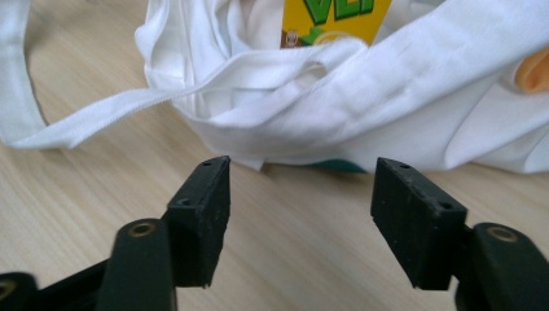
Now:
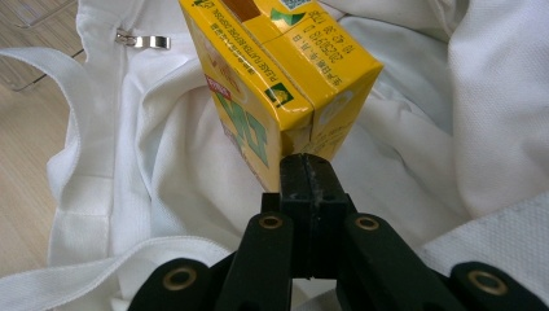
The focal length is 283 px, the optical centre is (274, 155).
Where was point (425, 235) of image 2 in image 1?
hidden
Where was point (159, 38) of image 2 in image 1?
out of view
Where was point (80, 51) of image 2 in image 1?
out of view
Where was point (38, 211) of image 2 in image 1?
[119, 83]
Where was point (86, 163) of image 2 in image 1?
[165, 35]
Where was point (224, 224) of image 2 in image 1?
hidden
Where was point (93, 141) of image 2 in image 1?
[167, 23]
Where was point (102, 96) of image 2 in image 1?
out of view
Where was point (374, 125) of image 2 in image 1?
[390, 14]
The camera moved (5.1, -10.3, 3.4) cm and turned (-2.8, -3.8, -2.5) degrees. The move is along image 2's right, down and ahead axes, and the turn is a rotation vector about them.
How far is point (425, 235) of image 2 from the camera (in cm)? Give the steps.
Match in image 1: hidden, so can't triangulate
Estimated depth ≈ 16.4 cm
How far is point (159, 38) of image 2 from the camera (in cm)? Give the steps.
Match in image 1: out of view, so can't triangulate
Estimated depth ≈ 19.9 cm
